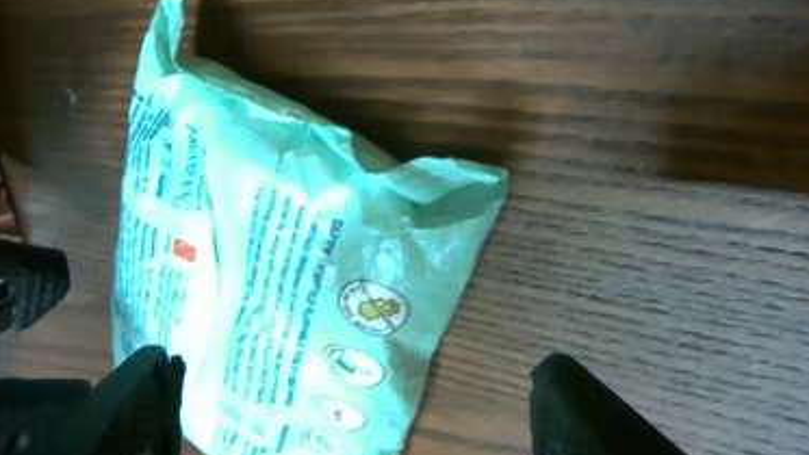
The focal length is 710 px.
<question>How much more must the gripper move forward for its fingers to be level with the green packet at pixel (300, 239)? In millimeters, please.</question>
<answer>Still 32 mm.</answer>
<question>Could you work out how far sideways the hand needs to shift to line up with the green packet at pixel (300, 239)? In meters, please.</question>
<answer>Roughly 0.013 m to the left for the green packet at pixel (300, 239).</answer>
